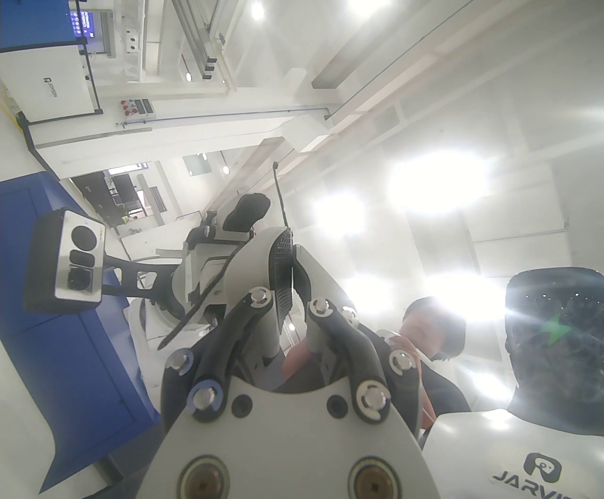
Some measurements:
Input: Would you say pixel (349,173) lies more than 10 m from where the camera is? (yes/no)
Output: no
Input: Which sits closer to the camera, pixel (515,185) or pixel (258,419), in this frame?
Output: Looks like pixel (258,419).
Input: Estimate depth: pixel (272,54). Report lengths in meters.
Output: 4.41 m from the camera.
Input: How far from the camera would you say pixel (351,68) is? Report lengths in meters.
Output: It's roughly 4.51 m from the lens.
Input: Looking at this photo, what's the depth of pixel (496,185)? Report lengths in meters.
Output: The depth is 3.87 m.
